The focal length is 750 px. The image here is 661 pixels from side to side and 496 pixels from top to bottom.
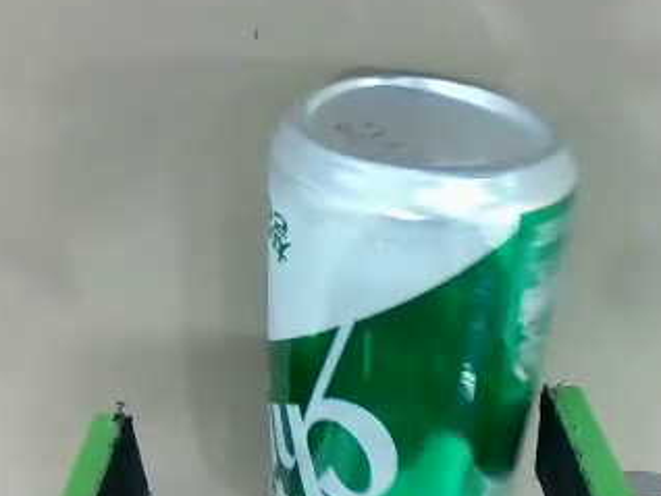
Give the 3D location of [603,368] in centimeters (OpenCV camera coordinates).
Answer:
(6.7, 3.1, 17.5)

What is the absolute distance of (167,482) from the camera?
20.3cm

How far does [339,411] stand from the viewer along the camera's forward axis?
0.407 ft

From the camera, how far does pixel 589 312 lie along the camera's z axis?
0.551ft

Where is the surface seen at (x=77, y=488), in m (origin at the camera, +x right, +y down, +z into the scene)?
(-0.041, 0.039, 0.112)

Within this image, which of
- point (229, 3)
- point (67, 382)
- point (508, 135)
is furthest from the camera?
point (67, 382)

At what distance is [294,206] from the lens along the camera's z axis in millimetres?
117

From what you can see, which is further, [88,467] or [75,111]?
[75,111]

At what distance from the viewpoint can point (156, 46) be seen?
0.488 ft

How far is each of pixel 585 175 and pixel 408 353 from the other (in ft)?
0.21

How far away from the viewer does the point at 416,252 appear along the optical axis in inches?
4.27

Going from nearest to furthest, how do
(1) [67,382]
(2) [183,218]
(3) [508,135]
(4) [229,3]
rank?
1. (3) [508,135]
2. (4) [229,3]
3. (2) [183,218]
4. (1) [67,382]

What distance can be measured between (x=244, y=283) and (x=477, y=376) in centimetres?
7.0

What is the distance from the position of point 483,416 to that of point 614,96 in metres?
0.07

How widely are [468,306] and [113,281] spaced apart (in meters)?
0.10

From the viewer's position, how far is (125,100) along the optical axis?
0.15m

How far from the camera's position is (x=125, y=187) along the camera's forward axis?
0.16 m

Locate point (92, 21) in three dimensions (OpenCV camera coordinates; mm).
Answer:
(-51, -47, 148)

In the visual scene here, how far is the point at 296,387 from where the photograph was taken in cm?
12.9

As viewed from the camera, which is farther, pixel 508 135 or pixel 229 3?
pixel 229 3

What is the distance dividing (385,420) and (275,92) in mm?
71

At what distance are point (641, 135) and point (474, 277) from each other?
0.216ft

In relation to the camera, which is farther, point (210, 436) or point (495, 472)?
point (210, 436)
